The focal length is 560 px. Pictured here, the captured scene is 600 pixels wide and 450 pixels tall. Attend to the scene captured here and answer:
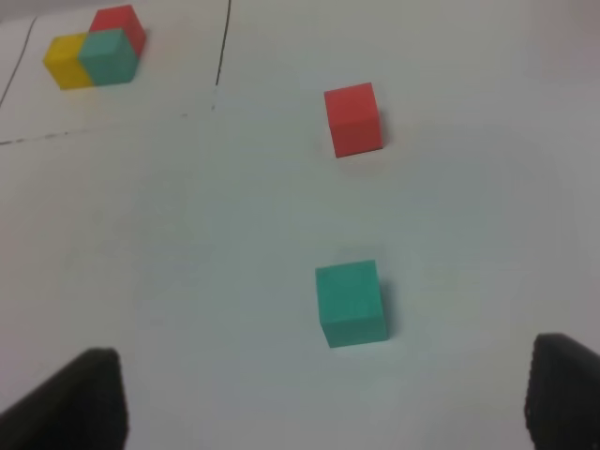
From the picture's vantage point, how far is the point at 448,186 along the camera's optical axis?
0.434 m

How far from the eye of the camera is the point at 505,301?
0.368 metres

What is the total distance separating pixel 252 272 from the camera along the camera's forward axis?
16.39 inches

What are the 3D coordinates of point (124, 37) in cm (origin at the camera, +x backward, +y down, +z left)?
(-58.4, -19.6, 17.8)

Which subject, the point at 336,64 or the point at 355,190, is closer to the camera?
the point at 355,190

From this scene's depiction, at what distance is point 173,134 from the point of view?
1.738ft

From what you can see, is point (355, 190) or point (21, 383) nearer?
point (21, 383)

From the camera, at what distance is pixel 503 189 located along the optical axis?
423mm

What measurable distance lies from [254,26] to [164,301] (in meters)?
0.344

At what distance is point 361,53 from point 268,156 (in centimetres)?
15.4

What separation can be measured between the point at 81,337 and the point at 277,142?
0.225 metres

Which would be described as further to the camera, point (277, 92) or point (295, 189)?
point (277, 92)

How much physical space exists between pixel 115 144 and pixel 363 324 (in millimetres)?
314

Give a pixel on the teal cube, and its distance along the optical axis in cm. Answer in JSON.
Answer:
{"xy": [352, 303], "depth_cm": 34.9}

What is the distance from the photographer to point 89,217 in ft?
1.575

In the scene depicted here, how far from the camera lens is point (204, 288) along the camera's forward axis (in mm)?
416

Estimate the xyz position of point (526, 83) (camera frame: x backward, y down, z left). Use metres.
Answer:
(-0.489, -0.124, -0.196)

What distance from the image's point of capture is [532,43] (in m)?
0.519
